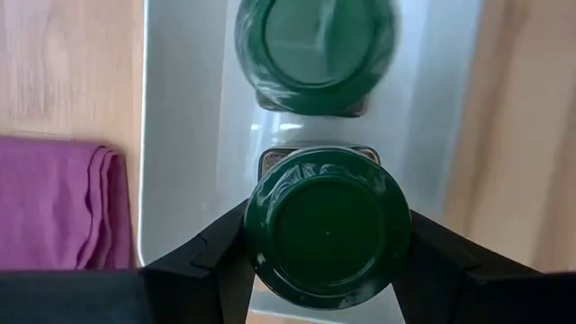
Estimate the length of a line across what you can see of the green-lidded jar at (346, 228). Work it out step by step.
Real span ≈ 4.5 cm
Edge pixels: (244, 228), (410, 228)
Apparent span = 410 - 244 = 166 px
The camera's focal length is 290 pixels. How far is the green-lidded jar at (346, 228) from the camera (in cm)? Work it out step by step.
Distance = focal length * real span / apparent span = 290 * 4.5 / 166 = 7.9 cm
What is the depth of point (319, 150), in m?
0.08
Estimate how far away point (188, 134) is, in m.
0.16
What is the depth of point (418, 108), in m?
0.19
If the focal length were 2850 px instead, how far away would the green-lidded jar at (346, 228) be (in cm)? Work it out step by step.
Distance = focal length * real span / apparent span = 2850 * 4.5 / 166 = 77.3 cm
